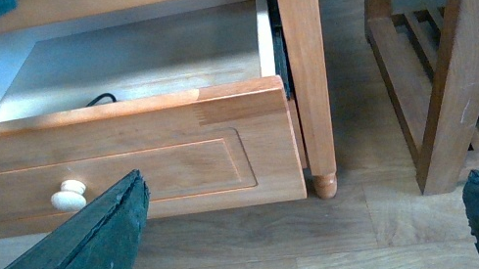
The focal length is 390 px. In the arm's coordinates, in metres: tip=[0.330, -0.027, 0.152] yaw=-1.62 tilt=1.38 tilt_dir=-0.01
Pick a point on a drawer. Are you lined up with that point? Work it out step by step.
Drawer: pixel (126, 156)
Where the gripper would land if lowered vertically: below the image
Offset right in the image ≈ -0.139 m
Offset up in the image ≈ 0.127 m
Image right, in the arm's axes = (cos(yaw), sin(yaw)) = (cos(-1.62), sin(-1.62)) = (-0.049, -0.999)
Image up, in the arm's axes = (-sin(yaw), cos(yaw)) = (0.999, -0.049)
Move = offset right × image right + offset up × image up = -0.139 × (-0.049, -0.999) + 0.127 × (0.999, -0.049) = (0.134, 0.133) m
New position = tip + move = (0.330, -0.027) + (0.134, 0.133) = (0.464, 0.106) m
Distance to move = √(0.134² + 0.133²) = 0.189 m
Lined up (within 0.02 m)? 0.189 ≥ 0.02, so no
